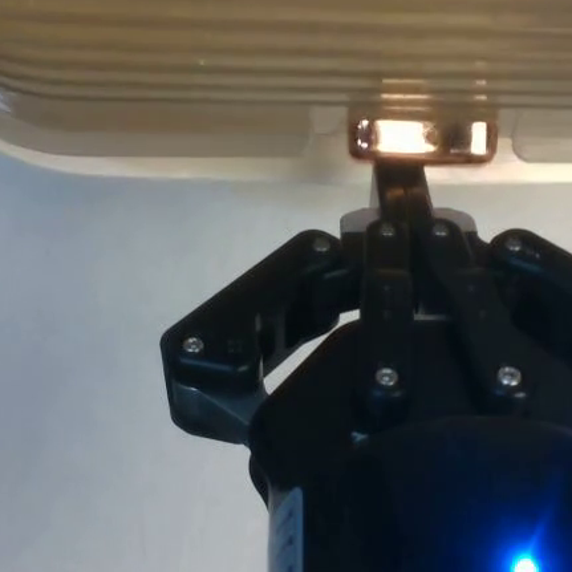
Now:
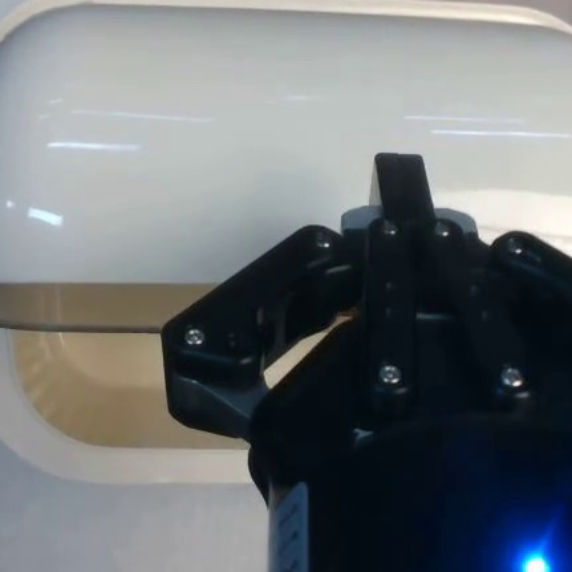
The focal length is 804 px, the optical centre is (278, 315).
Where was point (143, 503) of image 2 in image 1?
[160, 250]
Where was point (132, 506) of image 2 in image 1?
[145, 253]
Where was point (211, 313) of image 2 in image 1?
moved
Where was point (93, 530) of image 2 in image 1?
[98, 281]
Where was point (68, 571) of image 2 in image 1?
[71, 330]
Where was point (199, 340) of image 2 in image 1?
moved
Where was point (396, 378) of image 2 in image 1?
moved
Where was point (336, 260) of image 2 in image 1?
moved
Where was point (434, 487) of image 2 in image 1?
on the gripper
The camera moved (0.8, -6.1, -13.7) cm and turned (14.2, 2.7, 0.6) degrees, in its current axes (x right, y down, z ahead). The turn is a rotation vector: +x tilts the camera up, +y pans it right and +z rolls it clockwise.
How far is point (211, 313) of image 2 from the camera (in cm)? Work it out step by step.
In image 1: it moved, so can't triangulate
Estimated depth ≈ 16.3 cm
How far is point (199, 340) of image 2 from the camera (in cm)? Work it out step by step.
In image 1: it moved, so can't triangulate
Estimated depth ≈ 15.7 cm
